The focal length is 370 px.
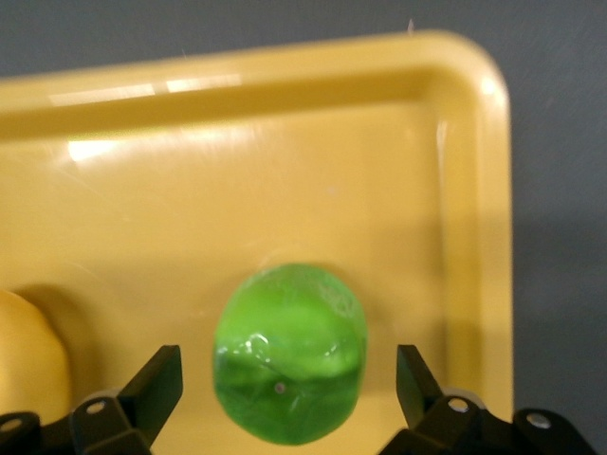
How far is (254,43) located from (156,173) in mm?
91

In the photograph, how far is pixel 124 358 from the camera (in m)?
0.228

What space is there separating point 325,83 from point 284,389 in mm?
137

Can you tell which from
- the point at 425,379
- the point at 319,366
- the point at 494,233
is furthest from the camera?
the point at 494,233

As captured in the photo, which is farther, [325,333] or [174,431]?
[174,431]

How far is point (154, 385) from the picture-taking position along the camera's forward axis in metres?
0.125

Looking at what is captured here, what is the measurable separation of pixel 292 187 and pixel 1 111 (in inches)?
5.99

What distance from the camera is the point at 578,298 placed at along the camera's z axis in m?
0.202

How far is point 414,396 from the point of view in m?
0.122

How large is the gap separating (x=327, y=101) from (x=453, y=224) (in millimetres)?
92

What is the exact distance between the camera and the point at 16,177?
217 millimetres

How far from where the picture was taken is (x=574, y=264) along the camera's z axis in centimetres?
20.0

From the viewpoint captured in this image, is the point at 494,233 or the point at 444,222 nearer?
the point at 494,233

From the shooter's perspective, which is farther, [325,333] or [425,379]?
[325,333]

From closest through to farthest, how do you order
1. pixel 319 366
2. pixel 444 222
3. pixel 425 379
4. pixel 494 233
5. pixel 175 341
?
pixel 425 379
pixel 319 366
pixel 494 233
pixel 444 222
pixel 175 341

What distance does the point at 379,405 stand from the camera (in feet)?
0.713

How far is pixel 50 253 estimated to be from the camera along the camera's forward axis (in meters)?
0.222

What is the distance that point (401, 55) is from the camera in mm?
164

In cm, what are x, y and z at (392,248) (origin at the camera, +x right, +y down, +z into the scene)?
(4.8, 1.1, 20.4)

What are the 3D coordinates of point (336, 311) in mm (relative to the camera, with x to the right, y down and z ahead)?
(12, 34, 152)

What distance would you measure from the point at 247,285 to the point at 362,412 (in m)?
0.114

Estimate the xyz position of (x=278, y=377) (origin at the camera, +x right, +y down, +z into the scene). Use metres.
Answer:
(-0.011, 0.057, 0.141)

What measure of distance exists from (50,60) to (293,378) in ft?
0.722
